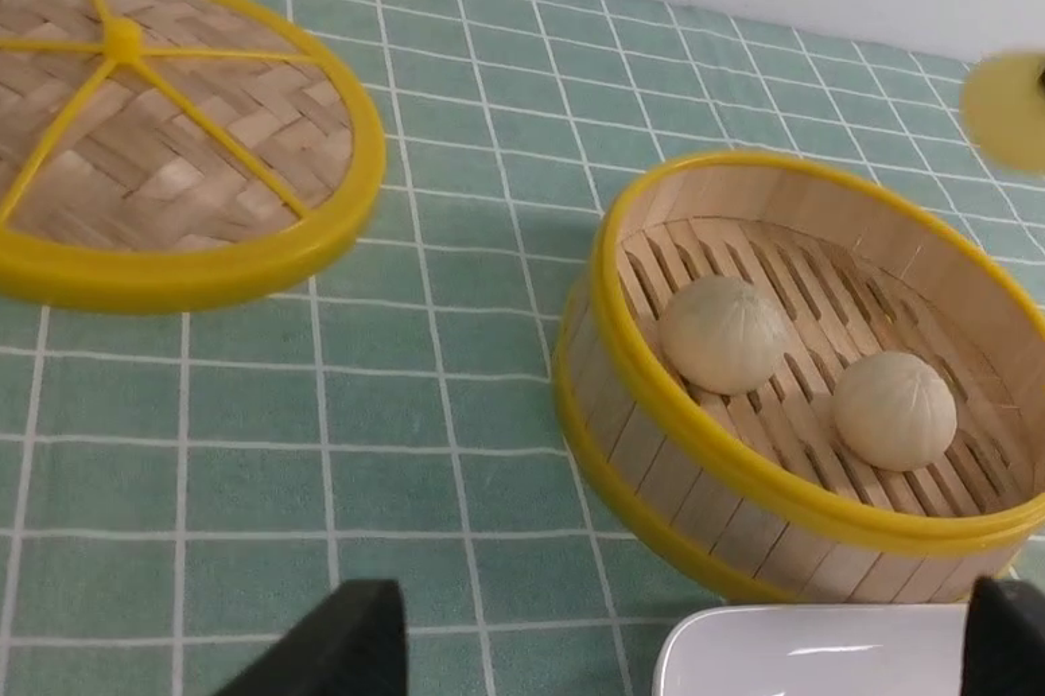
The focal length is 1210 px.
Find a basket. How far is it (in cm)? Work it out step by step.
Pixel: (727, 477)
Edges: (588, 269), (1037, 526)
Size in the image = √((1037 - 588)² + (526 - 269)²) = 517 px
Actual size ≈ 19.4 cm
Depth = focal length · actual size / size in the image = 1210 · 19.4 / 517 = 45.4 cm
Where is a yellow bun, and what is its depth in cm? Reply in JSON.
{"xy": [1028, 133], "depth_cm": 47.0}
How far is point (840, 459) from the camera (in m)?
0.492
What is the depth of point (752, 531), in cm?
44.2
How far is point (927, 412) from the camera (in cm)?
48.5
